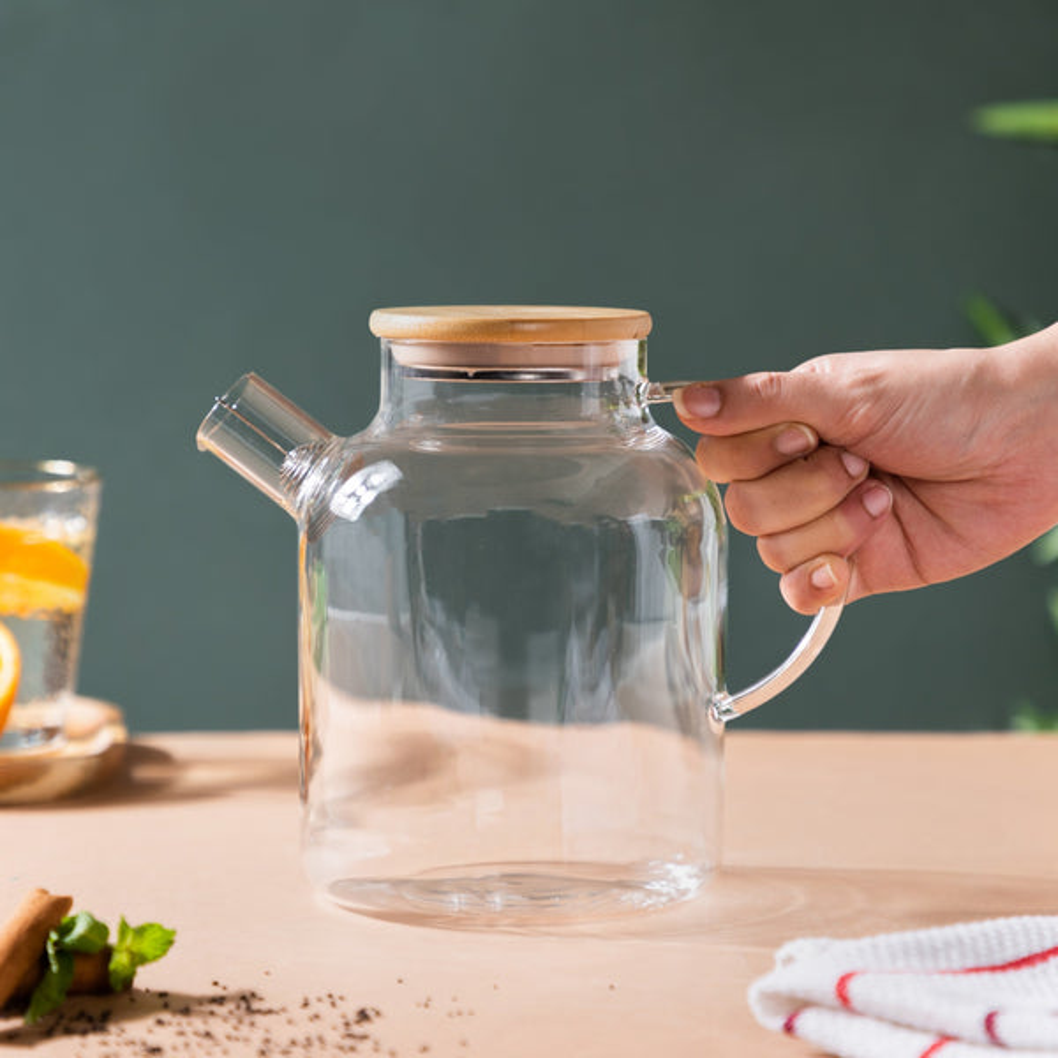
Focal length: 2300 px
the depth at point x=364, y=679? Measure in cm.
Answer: It's about 77.7 cm away.
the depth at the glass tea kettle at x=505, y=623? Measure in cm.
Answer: It's about 76.0 cm away.
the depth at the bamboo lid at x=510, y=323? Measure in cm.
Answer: It's about 74.2 cm away.
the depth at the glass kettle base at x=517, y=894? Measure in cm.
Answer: It's about 76.6 cm away.
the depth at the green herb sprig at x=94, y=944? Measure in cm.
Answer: It's about 69.7 cm away.
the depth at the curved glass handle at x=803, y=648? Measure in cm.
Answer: It's about 78.6 cm away.
